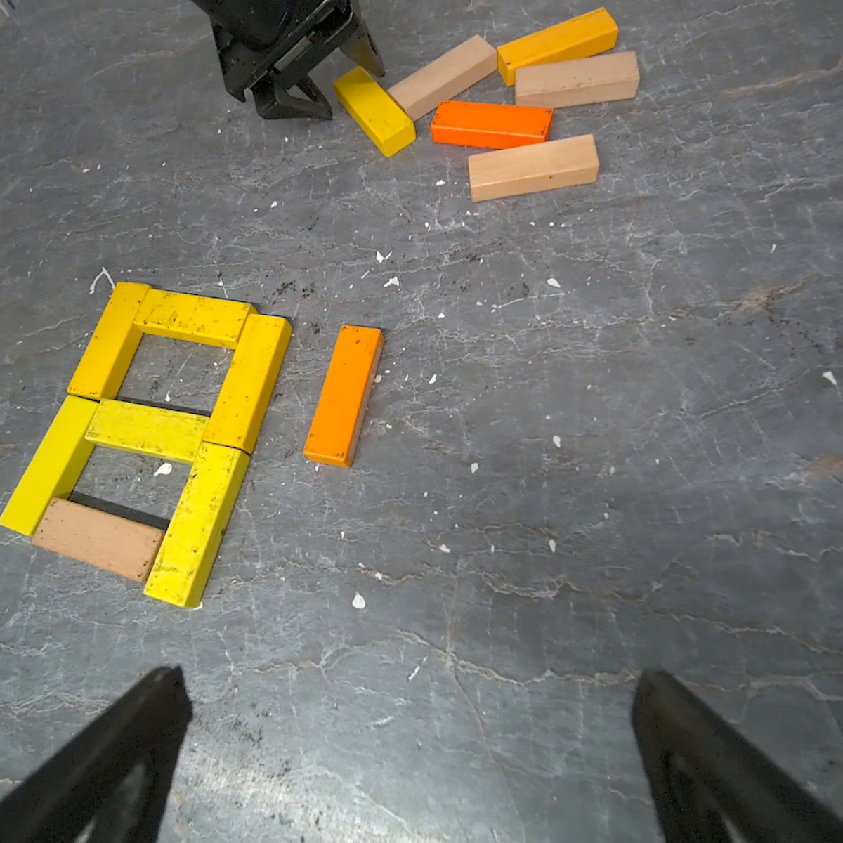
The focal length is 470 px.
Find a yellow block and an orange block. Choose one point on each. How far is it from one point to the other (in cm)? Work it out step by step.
Yellow block: at (190, 546), depth ≈ 27.9 cm
Orange block: at (466, 124), depth ≈ 36.6 cm
Gap in the image plane ≈ 33.2 cm
Depth gap = 36.6 - 27.9 = 8.7 cm
Straight-line distance = √(gap in the image plane² + depth gap²) = √(33.2² + 8.7²) = 34.3 cm
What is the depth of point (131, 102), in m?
0.476
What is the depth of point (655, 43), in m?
0.381
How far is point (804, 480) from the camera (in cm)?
24.8
